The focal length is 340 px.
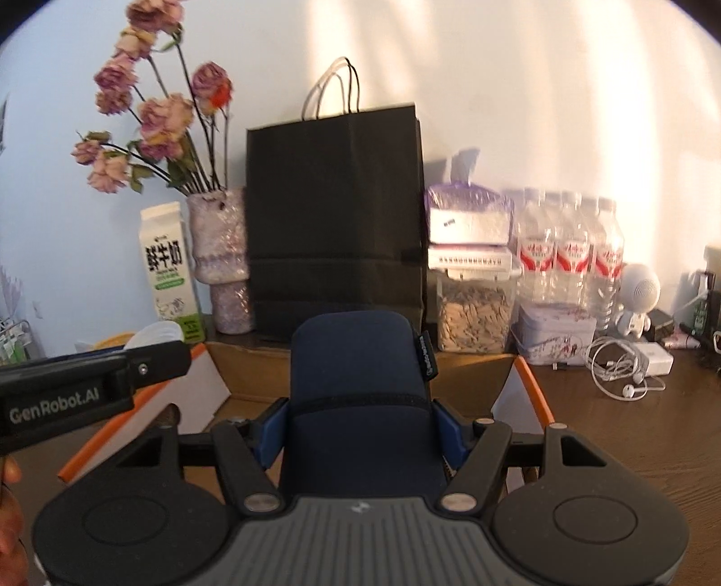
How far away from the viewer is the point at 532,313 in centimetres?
40.7

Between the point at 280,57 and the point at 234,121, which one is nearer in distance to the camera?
the point at 280,57

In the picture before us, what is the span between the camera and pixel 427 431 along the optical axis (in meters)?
0.118

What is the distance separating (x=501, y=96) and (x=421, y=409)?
1.653 ft

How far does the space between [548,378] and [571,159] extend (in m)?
0.340

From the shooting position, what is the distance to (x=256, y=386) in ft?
1.162

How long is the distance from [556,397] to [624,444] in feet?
0.345

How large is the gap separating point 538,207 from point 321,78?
0.402 meters

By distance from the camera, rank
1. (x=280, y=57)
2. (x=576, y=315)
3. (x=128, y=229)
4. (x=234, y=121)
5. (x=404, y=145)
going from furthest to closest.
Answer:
(x=128, y=229) > (x=234, y=121) > (x=280, y=57) > (x=576, y=315) > (x=404, y=145)

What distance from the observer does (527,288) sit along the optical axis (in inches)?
17.72

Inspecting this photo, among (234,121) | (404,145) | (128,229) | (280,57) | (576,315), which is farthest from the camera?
(128,229)

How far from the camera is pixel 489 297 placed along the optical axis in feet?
1.333

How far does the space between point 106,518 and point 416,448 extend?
0.098 m

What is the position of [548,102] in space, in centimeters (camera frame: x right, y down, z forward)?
(29.0, -34.6, 37.3)

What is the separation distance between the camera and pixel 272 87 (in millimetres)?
459

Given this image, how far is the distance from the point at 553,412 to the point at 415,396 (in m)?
0.268

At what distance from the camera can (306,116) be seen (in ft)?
1.532

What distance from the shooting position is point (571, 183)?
41.7 centimetres

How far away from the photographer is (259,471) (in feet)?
0.219

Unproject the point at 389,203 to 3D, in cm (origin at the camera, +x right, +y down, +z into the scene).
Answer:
(3.4, -15.0, 39.7)

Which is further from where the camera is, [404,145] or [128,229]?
[128,229]

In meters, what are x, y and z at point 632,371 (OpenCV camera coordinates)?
(0.360, 0.061, 0.335)

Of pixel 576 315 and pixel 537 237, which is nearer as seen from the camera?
pixel 576 315
